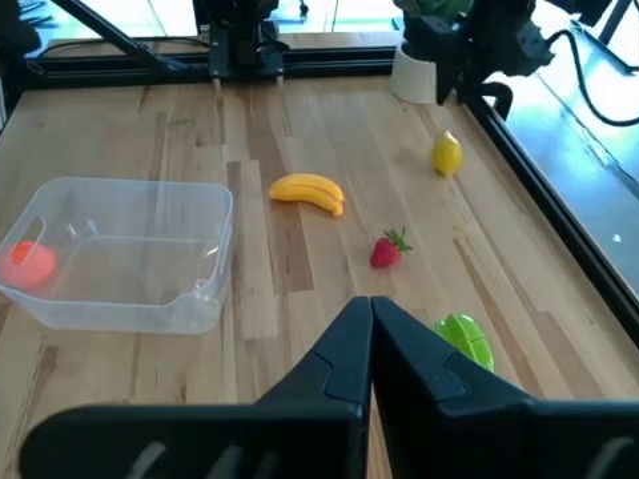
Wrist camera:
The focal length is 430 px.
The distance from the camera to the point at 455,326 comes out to 411 mm.
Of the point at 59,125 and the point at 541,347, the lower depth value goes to the point at 541,347.
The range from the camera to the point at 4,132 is 614 mm.
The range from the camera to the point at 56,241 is 471 mm.
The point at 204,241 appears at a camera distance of 503 mm.
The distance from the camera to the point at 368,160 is 620 mm.
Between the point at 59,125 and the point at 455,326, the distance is 605 mm.
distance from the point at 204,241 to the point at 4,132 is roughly 363 mm
